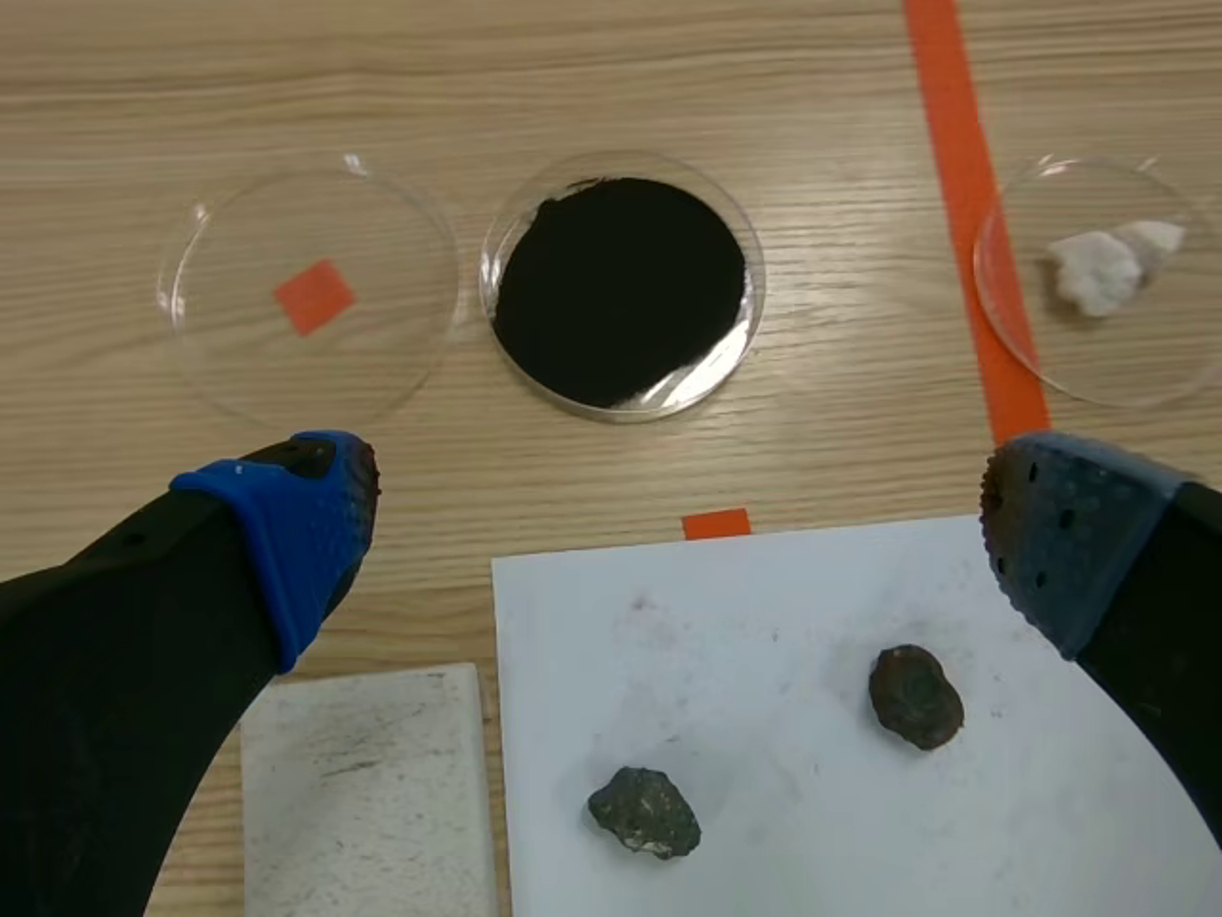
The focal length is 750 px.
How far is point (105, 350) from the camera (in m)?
0.23
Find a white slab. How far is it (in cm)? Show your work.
Position in the image: (361, 793)
Endpoints: (243, 796), (488, 789)
Size in pixels = sqrt((488 - 243)^2 + (796 - 789)^2) = 245 px
Physical size: about 6.3 cm
Distance from the camera = focal length * physical size / size in pixels = 750 * 6.3 / 245 = 19.3 cm
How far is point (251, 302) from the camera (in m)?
0.24
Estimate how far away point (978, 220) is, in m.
0.26
